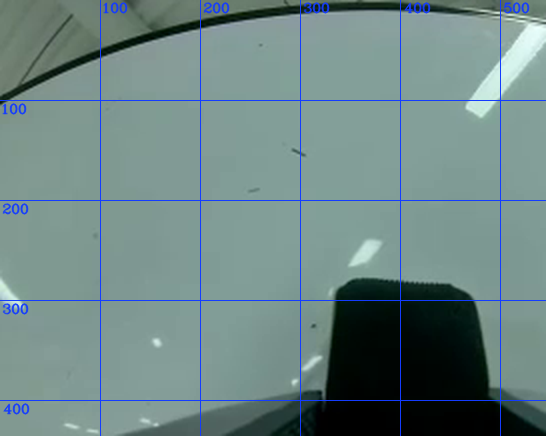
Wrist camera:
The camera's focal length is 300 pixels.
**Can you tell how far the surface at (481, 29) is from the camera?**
26.5 cm

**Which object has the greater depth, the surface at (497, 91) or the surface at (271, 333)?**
The surface at (497, 91)

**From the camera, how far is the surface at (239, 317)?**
13.2 cm

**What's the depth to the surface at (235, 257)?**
15.0 cm

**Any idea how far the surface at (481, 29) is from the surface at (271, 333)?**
37.8 cm

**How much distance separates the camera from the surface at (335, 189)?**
16.2 cm

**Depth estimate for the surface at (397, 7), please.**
30.6 cm

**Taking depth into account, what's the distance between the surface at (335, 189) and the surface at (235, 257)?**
6.1 cm

